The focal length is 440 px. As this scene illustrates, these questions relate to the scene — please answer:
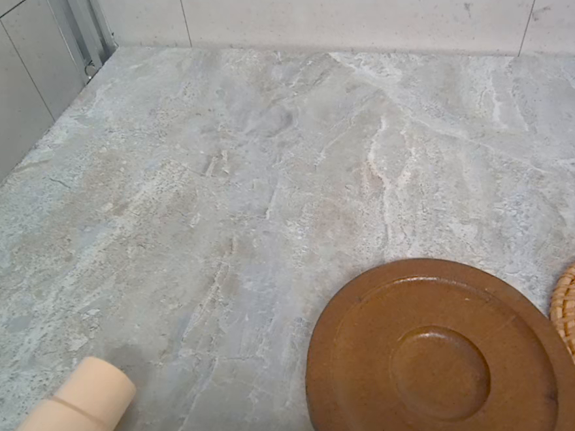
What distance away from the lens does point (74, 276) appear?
0.242 metres

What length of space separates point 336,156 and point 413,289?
114 millimetres

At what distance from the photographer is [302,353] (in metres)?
0.198

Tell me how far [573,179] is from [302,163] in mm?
166

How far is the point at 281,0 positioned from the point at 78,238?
271 millimetres

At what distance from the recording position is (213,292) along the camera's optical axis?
22.5cm

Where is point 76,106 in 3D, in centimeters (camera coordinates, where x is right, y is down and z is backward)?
(-16.3, -7.7, -35.9)

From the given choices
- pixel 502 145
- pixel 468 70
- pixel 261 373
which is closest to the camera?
pixel 261 373

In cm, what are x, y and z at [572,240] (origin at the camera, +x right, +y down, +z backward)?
(15.3, 1.3, -22.6)

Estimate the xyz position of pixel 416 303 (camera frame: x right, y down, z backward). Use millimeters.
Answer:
(60, 40, -200)

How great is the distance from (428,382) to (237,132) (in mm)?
208

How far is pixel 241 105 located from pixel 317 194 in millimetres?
111

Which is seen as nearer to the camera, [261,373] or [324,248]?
[261,373]

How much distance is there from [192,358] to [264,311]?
0.128 feet

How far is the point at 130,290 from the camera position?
0.759 feet

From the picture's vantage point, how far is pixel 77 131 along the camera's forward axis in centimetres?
33.5

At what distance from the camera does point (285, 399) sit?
184mm

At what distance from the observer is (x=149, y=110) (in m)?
0.348

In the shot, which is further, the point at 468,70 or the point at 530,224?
the point at 468,70

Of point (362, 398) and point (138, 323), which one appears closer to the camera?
point (362, 398)

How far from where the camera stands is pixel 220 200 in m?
0.272

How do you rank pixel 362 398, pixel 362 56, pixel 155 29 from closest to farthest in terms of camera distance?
pixel 362 398
pixel 362 56
pixel 155 29

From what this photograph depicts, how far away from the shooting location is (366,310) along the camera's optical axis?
199 mm
